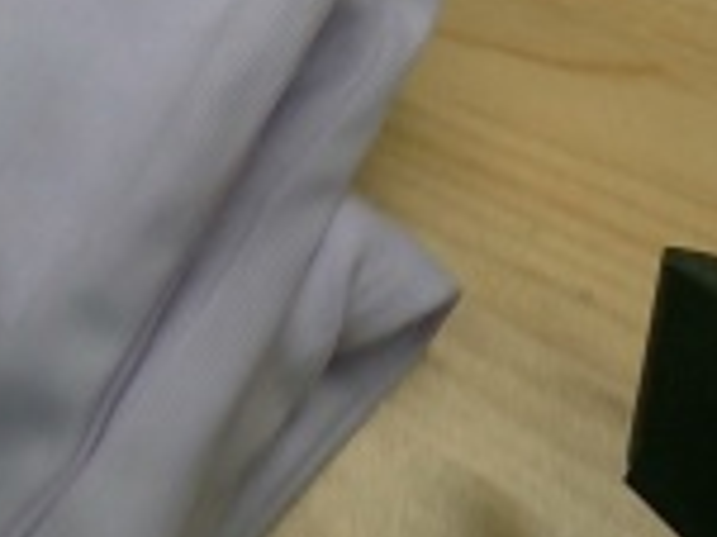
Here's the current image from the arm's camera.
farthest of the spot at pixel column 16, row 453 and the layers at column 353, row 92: layers at column 353, row 92
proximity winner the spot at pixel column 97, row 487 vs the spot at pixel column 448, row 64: spot at pixel column 97, row 487
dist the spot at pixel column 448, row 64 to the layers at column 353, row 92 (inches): 1.8
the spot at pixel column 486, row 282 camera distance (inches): 5.5
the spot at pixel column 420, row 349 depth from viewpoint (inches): 5.2
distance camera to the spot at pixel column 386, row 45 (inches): 4.8
